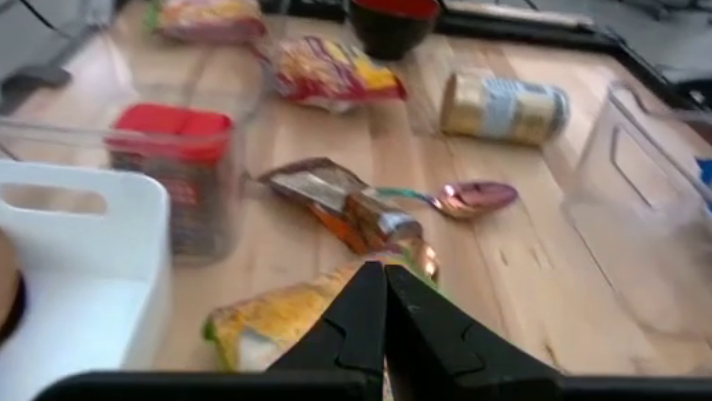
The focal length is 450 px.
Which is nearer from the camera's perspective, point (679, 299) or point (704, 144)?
point (679, 299)

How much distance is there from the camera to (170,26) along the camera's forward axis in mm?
514

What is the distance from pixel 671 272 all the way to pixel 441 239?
18.3 centimetres

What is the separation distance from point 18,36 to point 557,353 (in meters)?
2.747

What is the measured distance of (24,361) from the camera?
220mm

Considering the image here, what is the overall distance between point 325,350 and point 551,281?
0.302m

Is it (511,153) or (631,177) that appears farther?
(511,153)

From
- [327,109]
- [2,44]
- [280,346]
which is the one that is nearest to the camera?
[280,346]

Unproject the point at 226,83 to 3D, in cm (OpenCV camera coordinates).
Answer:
(-13.8, -12.5, 47.5)

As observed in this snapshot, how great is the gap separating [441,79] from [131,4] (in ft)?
1.367

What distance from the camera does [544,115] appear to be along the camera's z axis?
429mm

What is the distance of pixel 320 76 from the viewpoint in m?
0.430

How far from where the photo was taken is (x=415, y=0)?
0.576m

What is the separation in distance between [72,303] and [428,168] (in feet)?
0.963

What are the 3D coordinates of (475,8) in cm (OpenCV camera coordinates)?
(19.8, -31.7, 74.9)

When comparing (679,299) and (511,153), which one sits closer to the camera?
(679,299)

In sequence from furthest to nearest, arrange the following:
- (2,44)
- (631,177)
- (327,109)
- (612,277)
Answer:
(2,44) → (327,109) → (612,277) → (631,177)

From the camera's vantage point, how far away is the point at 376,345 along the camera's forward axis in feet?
0.215

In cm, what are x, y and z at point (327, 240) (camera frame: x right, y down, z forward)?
(-2.1, 2.9, 32.3)

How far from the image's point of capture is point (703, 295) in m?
0.338

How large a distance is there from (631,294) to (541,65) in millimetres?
412

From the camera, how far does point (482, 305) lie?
0.300 meters

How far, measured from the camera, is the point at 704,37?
381.4 centimetres
